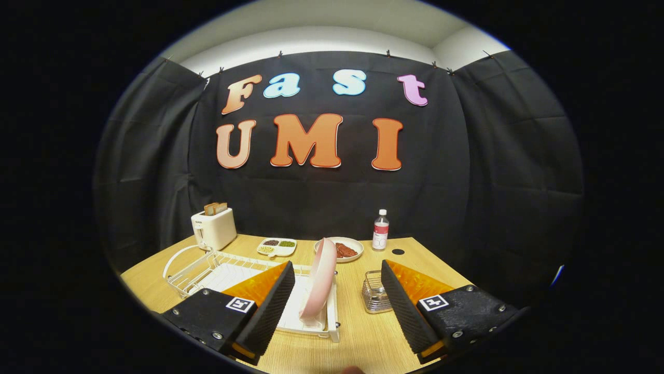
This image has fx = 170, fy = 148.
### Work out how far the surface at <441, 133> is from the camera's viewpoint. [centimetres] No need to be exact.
78

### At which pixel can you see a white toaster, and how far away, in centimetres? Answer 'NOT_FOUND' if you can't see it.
<213, 228>, 51 centimetres

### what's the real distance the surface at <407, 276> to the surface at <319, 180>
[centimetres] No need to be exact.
73

